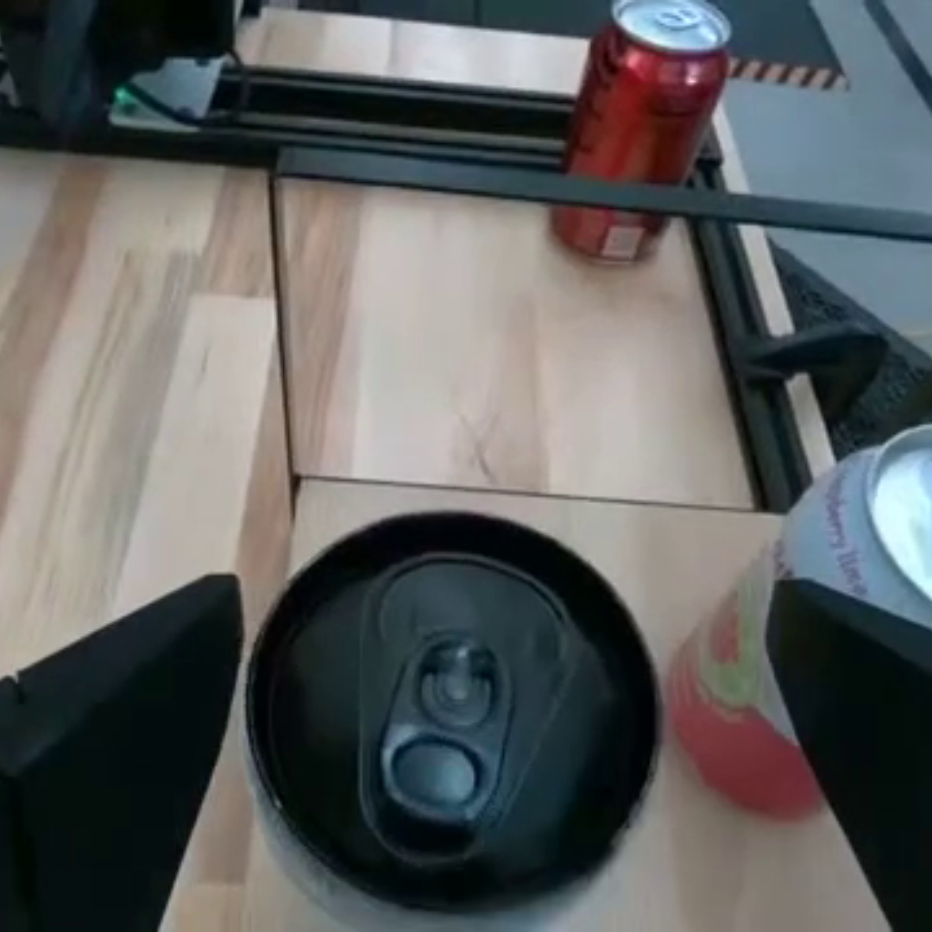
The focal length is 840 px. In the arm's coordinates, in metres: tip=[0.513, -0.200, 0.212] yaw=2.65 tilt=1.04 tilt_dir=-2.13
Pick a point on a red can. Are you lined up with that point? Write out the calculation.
Red can: pixel (656, 68)
Where the gripper would land if it went straight down: (387, 930)
Offset right in the image ≈ 0.097 m
Offset up in the image ≈ 0.322 m
Image right, in the arm's axes = (cos(yaw), sin(yaw)) = (cos(2.65), sin(2.65)) = (-0.882, 0.472)
Image up, in the arm's axes = (-sin(yaw), cos(yaw)) = (-0.472, -0.882)
Move = offset right · image right + offset up · image up = 0.097 · (-0.882, 0.472) + 0.322 · (-0.472, -0.882) = (-0.238, -0.238) m
Target = tip + move = (0.513, -0.200) + (-0.238, -0.238) = (0.275, -0.438) m
Length of the move = √((-0.238)² + (-0.238)²) = 0.337 m
Lined up (within 0.02 m)? 0.337 ≥ 0.02, so no
